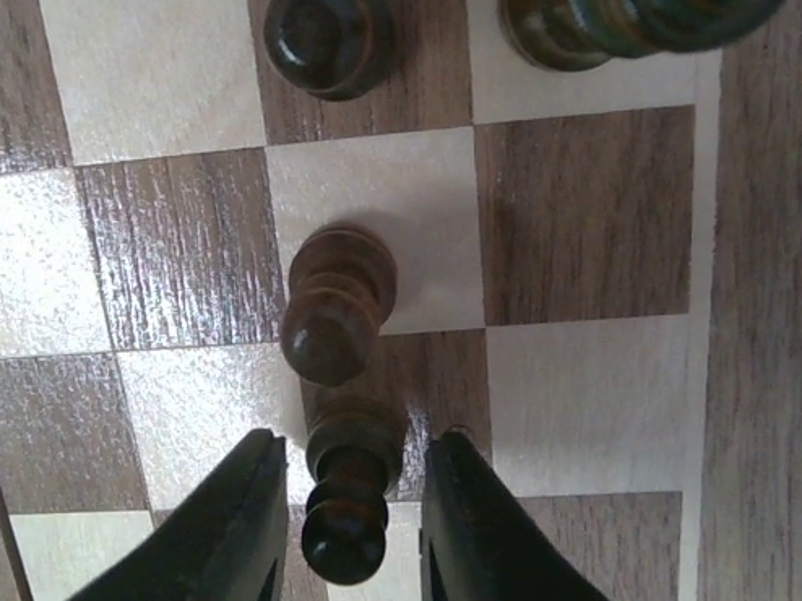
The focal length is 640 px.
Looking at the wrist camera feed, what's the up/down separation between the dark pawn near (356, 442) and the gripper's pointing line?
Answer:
up: 0.4 cm
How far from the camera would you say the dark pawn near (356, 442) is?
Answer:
roughly 9.5 cm
